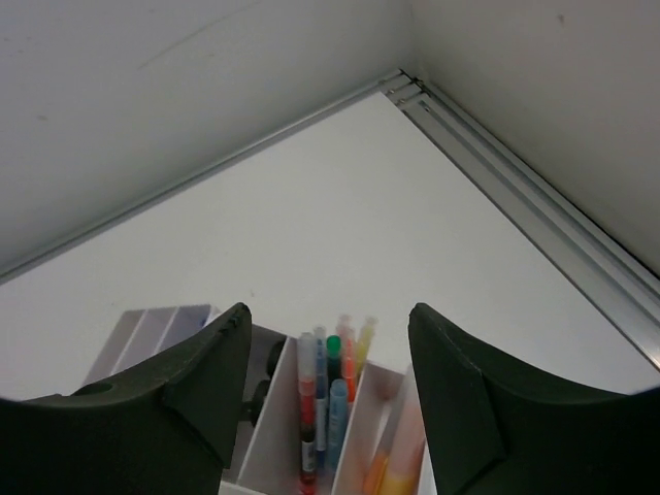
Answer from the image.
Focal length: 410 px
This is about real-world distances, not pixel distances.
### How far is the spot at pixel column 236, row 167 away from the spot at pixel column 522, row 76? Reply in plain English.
~368 millimetres

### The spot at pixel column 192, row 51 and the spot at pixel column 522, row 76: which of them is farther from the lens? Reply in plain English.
The farther one is the spot at pixel column 192, row 51.

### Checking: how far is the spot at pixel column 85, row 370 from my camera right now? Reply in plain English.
That's 433 millimetres.

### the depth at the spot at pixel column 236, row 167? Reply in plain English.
About 561 millimetres.

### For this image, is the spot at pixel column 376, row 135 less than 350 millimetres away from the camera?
Nope.

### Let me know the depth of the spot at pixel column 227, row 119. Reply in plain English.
582 millimetres from the camera.

